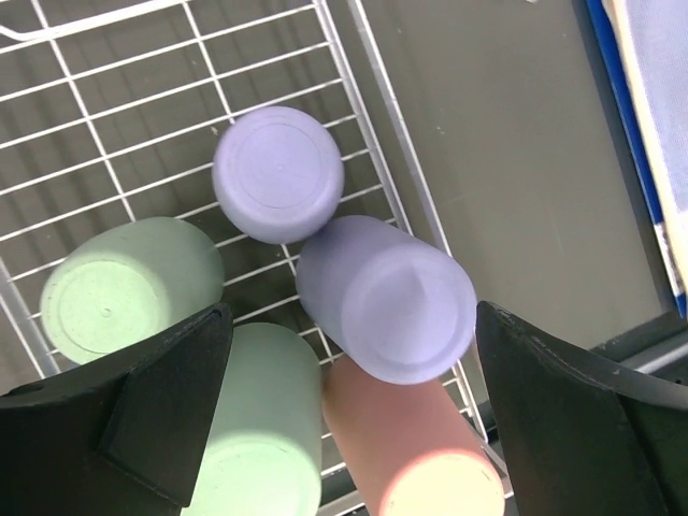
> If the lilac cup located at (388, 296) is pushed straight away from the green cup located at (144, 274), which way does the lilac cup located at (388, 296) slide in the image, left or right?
right
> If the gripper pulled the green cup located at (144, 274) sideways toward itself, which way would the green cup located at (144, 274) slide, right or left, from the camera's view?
right
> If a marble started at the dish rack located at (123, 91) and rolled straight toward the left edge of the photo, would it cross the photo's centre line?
no
